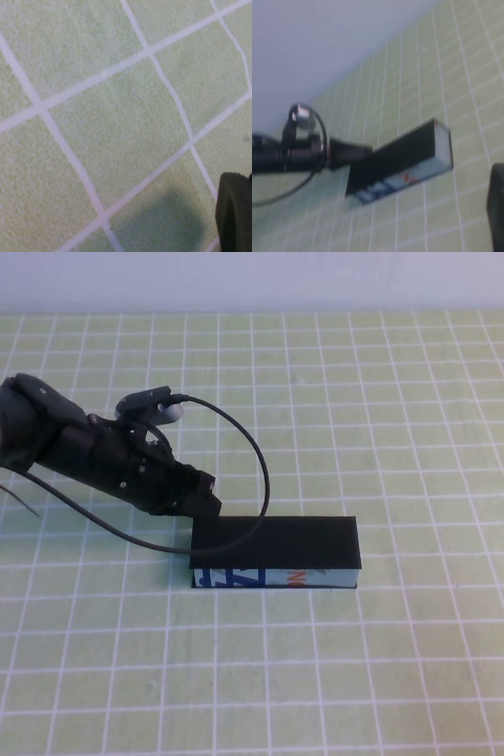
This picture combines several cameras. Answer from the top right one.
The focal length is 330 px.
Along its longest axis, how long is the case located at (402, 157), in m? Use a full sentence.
The overall length of the case located at (402, 157) works out to 0.175 m.
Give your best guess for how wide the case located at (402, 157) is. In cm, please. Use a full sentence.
Measured across, the case located at (402, 157) comes to 7.2 cm.
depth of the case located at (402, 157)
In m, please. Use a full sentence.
The distance from the camera to the case located at (402, 157) is 0.448 m.
